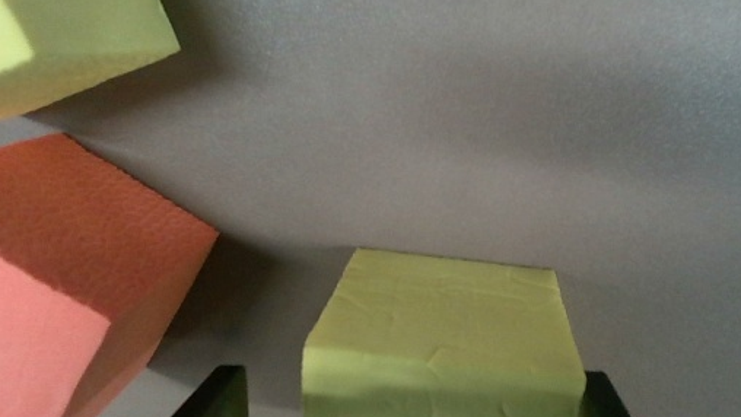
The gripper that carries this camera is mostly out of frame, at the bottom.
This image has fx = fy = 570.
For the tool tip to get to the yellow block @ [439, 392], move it 0.9 centimetres to the right, 1.9 centimetres up and 3.5 centimetres back.
